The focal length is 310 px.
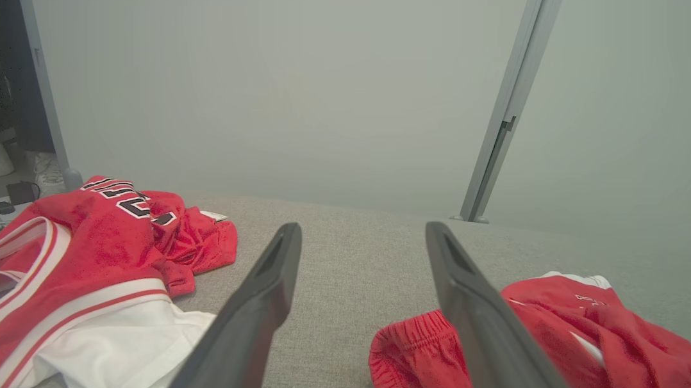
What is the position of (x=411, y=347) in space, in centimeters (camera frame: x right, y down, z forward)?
(3.9, 9.1, 18.0)

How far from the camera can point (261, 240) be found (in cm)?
36.5

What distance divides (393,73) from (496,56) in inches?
8.47

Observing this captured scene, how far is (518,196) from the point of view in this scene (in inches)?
30.24

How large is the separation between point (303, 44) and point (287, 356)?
1.930 ft

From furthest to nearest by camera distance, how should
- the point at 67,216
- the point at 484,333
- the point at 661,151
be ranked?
the point at 661,151 > the point at 67,216 > the point at 484,333

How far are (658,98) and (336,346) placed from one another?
2.908 feet

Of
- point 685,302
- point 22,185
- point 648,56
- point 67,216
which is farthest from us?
point 22,185

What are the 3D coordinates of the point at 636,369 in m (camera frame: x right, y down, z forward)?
(0.157, 0.095, 0.148)

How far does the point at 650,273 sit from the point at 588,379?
374mm

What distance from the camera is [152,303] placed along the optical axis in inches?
9.08

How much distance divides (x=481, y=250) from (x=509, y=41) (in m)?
0.473

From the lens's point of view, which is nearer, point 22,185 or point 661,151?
point 661,151

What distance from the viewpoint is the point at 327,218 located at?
0.435 meters

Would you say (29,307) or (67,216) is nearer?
(29,307)

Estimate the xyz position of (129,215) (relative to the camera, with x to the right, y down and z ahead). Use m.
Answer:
(-0.173, 0.017, 0.263)

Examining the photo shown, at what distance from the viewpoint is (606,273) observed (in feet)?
1.238

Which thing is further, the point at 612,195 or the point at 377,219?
the point at 612,195

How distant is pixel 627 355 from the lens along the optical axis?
15.8cm

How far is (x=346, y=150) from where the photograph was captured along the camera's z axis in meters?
0.726

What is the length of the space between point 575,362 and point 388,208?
0.616 metres

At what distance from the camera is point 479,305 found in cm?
6.8

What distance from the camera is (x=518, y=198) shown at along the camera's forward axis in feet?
2.525
